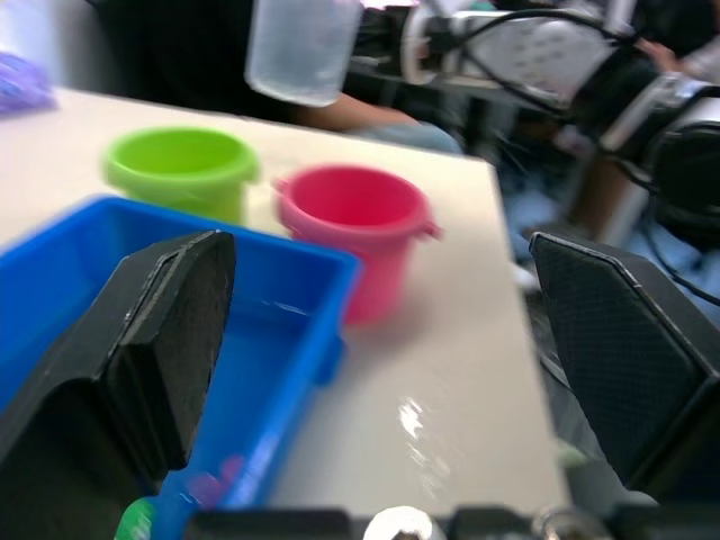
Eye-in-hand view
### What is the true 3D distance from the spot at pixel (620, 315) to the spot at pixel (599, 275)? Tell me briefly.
Just about 8 millimeters.

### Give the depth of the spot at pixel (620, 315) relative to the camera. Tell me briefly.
69 millimeters or so.

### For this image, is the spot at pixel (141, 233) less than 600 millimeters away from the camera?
Yep.

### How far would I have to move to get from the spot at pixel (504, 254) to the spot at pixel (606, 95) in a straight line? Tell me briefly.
It comes to 154 millimeters.

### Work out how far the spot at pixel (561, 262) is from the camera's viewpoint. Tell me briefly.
Somewhere near 87 millimeters.

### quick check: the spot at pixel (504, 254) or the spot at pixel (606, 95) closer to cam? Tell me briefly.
the spot at pixel (606, 95)

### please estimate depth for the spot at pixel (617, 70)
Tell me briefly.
The camera is 320 millimeters from the spot at pixel (617, 70).

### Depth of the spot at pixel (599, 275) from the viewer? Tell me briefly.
Maybe 74 millimeters.

